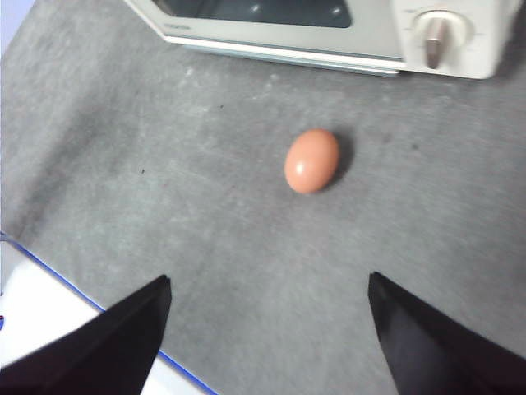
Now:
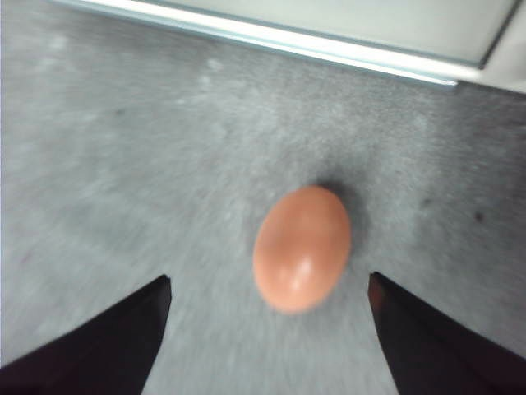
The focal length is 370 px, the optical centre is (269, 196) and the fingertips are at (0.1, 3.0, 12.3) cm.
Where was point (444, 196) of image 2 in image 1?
[396, 137]
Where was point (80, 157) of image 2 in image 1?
[198, 131]
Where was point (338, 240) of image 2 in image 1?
[329, 152]
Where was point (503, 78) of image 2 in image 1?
[418, 66]
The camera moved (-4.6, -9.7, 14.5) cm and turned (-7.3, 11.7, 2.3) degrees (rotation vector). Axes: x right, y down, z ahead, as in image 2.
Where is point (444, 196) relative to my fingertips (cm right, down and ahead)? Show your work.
Same point in image 1: (396, 137)
Lens distortion: small
Corrected for the turn = (396, 137) rotated by (7.3, -11.7, -2.3) degrees = (315, 88)
Shift in x = 315 − 444 = -129 px
Pixels from centre = 315 − 269 = 46 px
Depth = (focal length × move right − pixels from centre × move ahead) / shift = (370 × (-4.6) − 46 × 14.5) / (-129) = (-1702 − 667) / (-129) = -2369 / (-129) = 18.4 cm
Right of the camera = (x − centre x) × depth / focal length = (444 − 269) × 18.4 / 370 = 8.7 cm
Down from the camera = (y − centre y) × depth / focal length = (196 − 196) × 18.4 / 370 = 0.0 cm
Offset = (right, down, depth) − fingertips = (8.7, 0.0, 18.4) − (0.1, 3.0, 12.3) = (8.6, -3.0, 6.1) cm
Would closing now pinch that exact spot? no
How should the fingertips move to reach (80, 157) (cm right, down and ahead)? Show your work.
Same point in image 1: (198, 131)
Lens distortion: small
Corrected for the turn = (198, 131) rotated by (7.3, -11.7, -2.3) degrees = (108, 80)
Shift in y = 80 − 157 = -77 px
Pixels from centre = 80 − 196 = -116 px
Depth = (focal length × move down − pixels from centre × move ahead) / shift = (370 × (-9.7) − (-116) × 14.5) / (-77) = (-3589 − (-1682)) / (-77) = -1907 / (-77) = 24.8 cm
Right of the camera = (x − centre x) × depth / focal length = (80 − 269) × 24.8 / 370 = -12.7 cm
Down from the camera = (y − centre y) × depth / focal length = (157 − 196) × 24.8 / 370 = -2.6 cm
Offset = (right, down, depth) − fingertips = (-12.7, -2.6, 24.8) − (0.1, 3.0, 12.3) = (-12.8, -5.6, 12.5) cm
Would closing now pinch that exact spot? no
